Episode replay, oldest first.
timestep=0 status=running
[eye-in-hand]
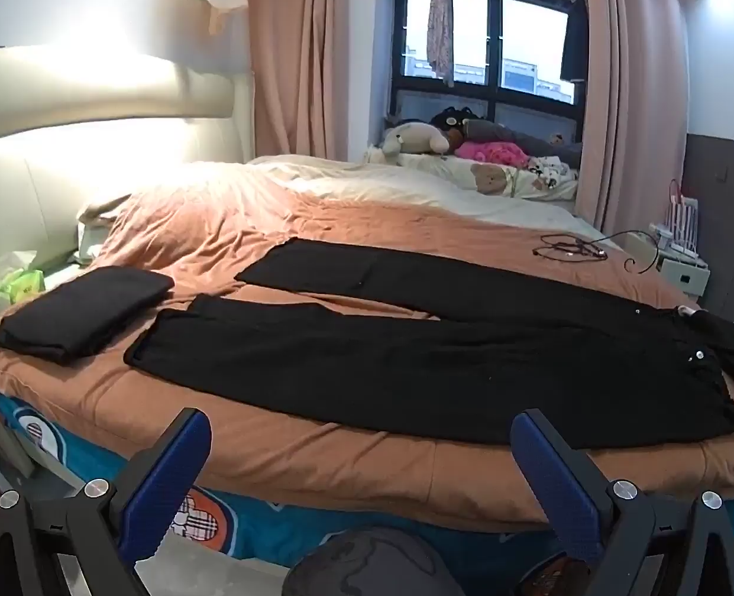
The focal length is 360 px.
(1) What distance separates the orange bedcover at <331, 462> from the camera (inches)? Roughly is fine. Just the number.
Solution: 11
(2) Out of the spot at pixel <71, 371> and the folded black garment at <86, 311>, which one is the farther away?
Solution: folded black garment at <86, 311>
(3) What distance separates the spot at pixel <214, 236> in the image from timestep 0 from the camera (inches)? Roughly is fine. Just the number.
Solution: 29
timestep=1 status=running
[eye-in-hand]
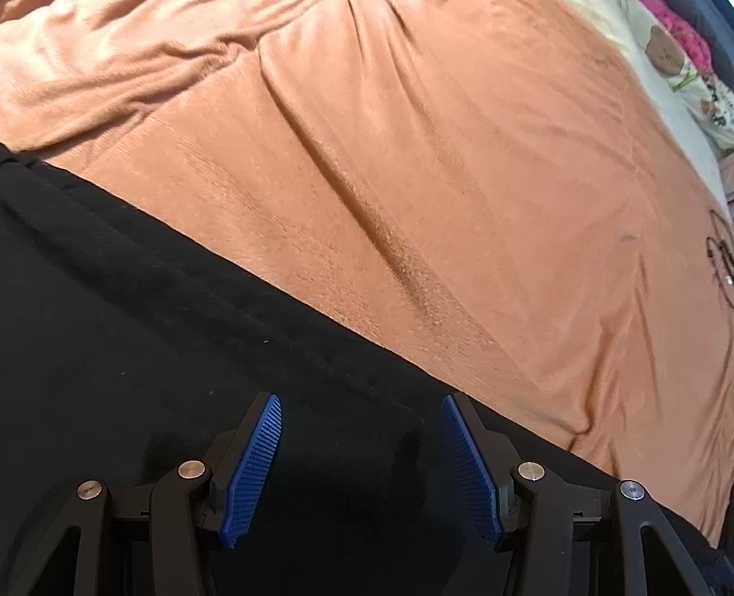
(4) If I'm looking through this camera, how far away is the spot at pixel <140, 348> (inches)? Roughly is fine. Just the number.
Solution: 5
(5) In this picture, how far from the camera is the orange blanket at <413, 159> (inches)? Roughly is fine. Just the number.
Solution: 8
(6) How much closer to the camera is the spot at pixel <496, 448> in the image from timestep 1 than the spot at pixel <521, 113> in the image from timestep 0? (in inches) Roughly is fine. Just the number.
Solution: 82
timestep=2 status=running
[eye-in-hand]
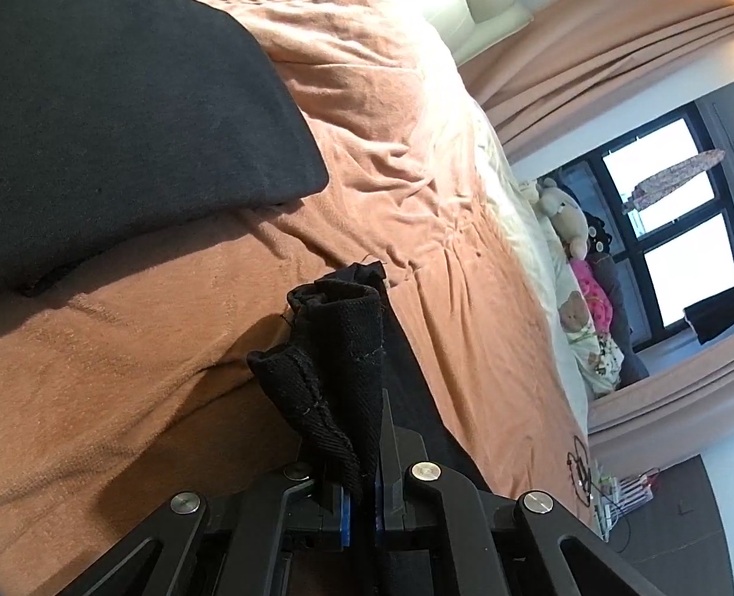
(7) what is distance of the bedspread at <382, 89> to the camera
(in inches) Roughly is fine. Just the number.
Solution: 15
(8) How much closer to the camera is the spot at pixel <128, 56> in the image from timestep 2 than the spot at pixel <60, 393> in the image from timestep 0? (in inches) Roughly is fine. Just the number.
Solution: 7
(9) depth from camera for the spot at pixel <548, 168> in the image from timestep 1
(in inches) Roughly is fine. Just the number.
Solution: 10
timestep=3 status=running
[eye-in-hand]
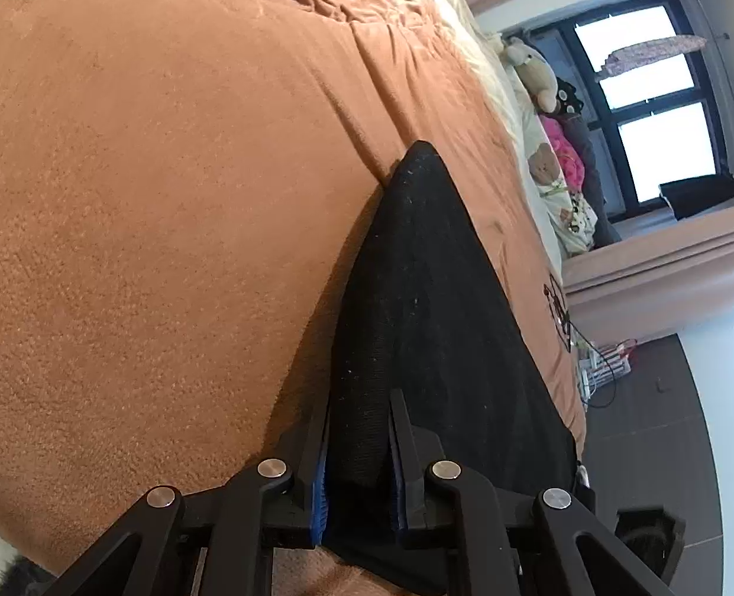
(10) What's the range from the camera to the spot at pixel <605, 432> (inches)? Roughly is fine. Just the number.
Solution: 58
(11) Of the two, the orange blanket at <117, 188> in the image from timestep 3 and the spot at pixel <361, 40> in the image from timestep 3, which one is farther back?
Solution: spot at pixel <361, 40> in the image from timestep 3
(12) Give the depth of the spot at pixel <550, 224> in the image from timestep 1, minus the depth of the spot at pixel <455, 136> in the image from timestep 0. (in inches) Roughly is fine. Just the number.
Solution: -66
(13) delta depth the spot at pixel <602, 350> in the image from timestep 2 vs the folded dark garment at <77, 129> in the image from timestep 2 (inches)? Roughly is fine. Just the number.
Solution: 55
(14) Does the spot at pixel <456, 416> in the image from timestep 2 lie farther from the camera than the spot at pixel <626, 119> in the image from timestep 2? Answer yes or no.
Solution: no
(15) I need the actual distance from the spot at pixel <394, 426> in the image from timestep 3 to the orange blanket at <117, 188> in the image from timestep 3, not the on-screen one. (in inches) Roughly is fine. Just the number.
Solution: 4
